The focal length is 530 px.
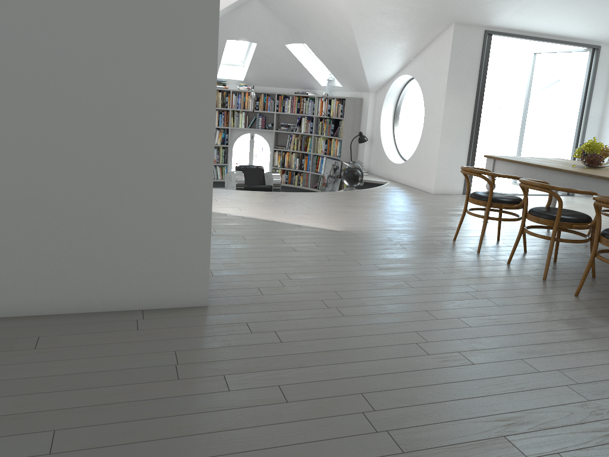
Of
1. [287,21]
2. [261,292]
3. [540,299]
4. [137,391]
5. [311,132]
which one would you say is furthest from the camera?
[311,132]

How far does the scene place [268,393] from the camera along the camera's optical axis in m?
2.19

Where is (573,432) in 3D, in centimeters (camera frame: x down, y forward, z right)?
(86, 207, 105)

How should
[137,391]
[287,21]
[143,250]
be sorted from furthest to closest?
1. [287,21]
2. [143,250]
3. [137,391]

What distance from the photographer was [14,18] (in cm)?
244

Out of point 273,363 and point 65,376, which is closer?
point 65,376

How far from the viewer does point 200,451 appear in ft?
5.89

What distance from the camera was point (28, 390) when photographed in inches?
81.8

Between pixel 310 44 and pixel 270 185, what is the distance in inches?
102

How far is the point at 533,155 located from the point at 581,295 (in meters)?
26.1

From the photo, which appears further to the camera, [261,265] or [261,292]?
[261,265]

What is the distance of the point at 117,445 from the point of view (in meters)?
1.80

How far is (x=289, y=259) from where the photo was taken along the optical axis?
160 inches

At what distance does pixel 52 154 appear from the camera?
2.62 meters

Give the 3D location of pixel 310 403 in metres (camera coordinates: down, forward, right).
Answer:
(0.77, 2.13, 0.02)

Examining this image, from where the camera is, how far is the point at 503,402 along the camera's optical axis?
7.37ft

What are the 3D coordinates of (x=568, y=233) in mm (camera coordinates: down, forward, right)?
(229, 5785, 2895)

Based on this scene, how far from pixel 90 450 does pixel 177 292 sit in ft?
4.14

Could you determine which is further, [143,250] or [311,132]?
[311,132]

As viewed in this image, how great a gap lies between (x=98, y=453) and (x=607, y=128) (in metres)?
9.06

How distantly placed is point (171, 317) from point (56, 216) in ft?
2.59

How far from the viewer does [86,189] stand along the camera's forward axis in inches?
106

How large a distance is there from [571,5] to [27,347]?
25.1 ft
